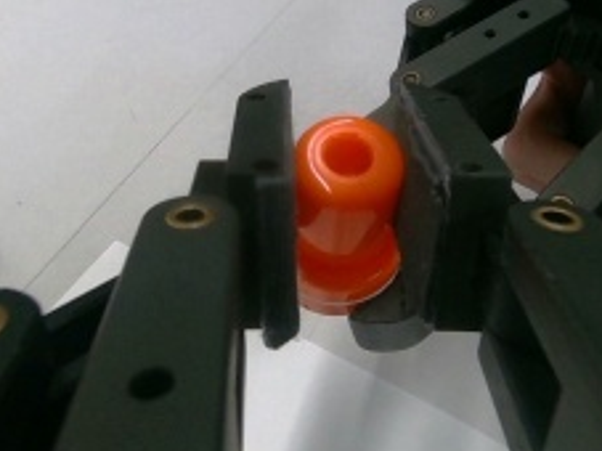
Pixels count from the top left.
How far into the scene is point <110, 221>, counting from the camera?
Somewhere near 213 millimeters.

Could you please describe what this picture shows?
A dark gripper with two jaws is closed around a shiny orange plastic object with a rounded top, above a pale surface with a white sheet on it.

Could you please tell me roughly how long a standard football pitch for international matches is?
It is roughly 100 to 110 metres long.

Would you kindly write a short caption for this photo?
A black gripper holds a bright orange plastic piece over a pale surface.

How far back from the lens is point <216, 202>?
It's about 78 millimeters away.

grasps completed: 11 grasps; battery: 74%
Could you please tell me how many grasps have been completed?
11 grasps

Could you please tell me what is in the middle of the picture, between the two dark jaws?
It is a glossy orange plastic object with a rounded top and a hollow in its end.

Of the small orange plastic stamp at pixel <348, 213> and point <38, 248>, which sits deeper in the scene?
point <38, 248>

